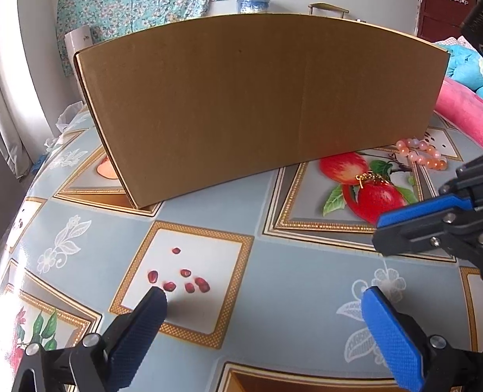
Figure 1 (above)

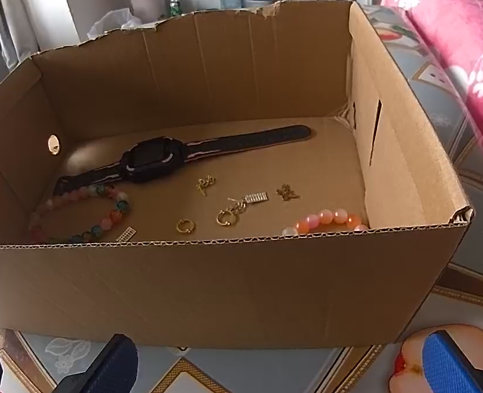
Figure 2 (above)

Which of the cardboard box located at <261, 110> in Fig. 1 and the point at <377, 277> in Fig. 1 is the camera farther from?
cardboard box located at <261, 110> in Fig. 1
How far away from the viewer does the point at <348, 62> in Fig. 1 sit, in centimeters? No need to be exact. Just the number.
13
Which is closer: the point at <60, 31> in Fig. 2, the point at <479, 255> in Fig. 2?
point at <479, 255> in Fig. 2
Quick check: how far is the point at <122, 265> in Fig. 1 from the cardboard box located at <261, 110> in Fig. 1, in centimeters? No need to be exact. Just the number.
12
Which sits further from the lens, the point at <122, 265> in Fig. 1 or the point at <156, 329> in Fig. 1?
point at <122, 265> in Fig. 1
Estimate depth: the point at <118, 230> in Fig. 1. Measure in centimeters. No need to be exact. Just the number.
15
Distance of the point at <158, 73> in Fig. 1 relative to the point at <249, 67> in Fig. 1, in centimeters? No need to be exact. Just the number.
5
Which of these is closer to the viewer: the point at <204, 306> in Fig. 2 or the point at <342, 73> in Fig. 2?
point at <204, 306> in Fig. 2
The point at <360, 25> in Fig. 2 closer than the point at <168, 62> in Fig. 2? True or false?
True
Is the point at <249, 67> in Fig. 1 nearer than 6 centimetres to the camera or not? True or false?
False
